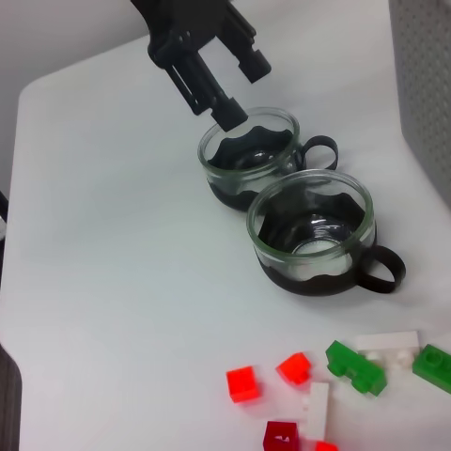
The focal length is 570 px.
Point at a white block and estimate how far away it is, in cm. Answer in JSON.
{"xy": [387, 349], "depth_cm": 30.7}
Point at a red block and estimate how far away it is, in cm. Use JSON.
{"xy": [295, 368], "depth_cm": 31.7}
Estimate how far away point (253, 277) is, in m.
0.384
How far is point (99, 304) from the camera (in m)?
0.413
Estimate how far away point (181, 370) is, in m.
0.353
